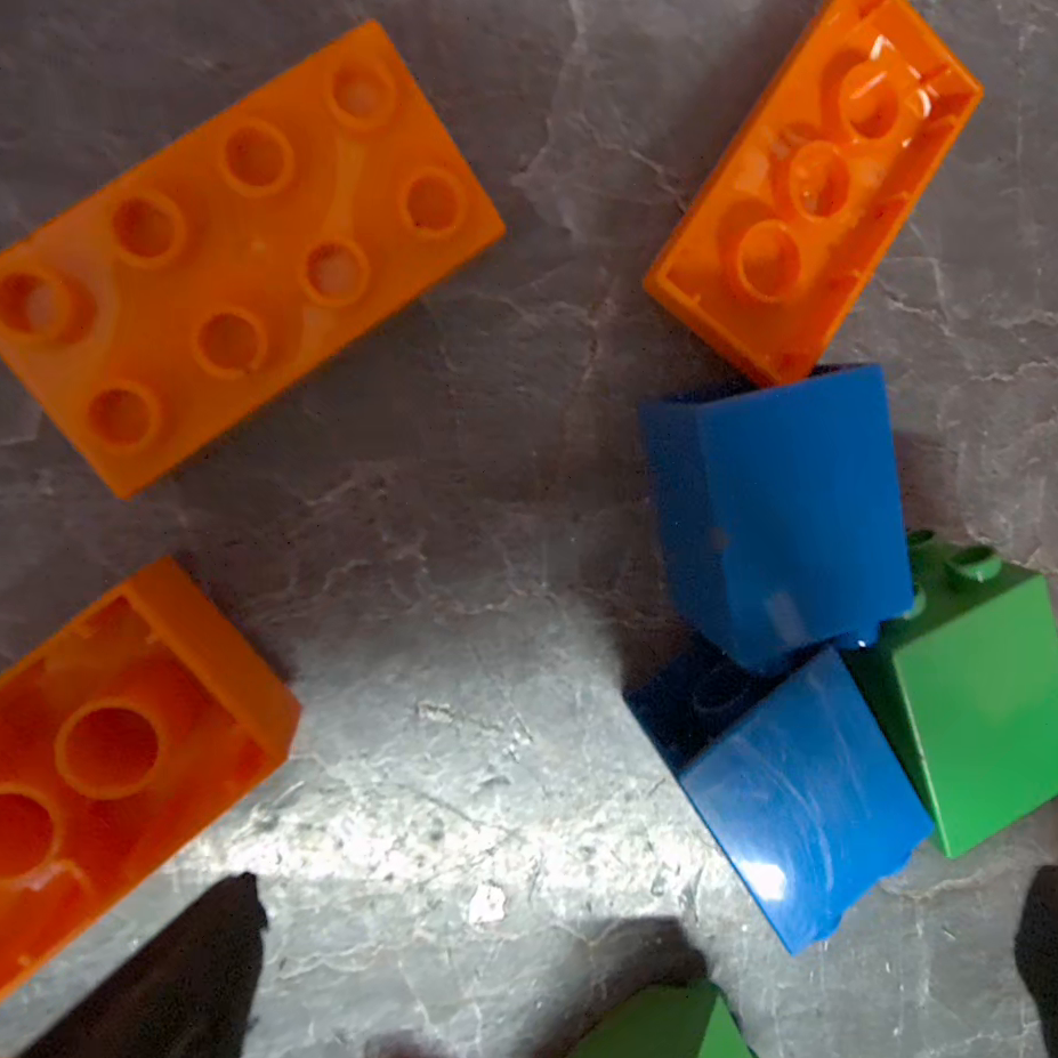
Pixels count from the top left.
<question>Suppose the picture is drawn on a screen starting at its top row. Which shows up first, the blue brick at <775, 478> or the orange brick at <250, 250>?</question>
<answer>the orange brick</answer>
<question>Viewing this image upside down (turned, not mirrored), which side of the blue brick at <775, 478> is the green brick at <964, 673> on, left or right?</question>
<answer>left</answer>
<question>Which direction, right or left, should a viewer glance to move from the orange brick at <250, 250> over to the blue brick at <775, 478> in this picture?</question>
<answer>right</answer>
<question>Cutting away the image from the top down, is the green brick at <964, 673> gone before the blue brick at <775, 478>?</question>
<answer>no</answer>
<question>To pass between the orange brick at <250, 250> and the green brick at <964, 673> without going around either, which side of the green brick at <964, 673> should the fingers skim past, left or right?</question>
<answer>left</answer>
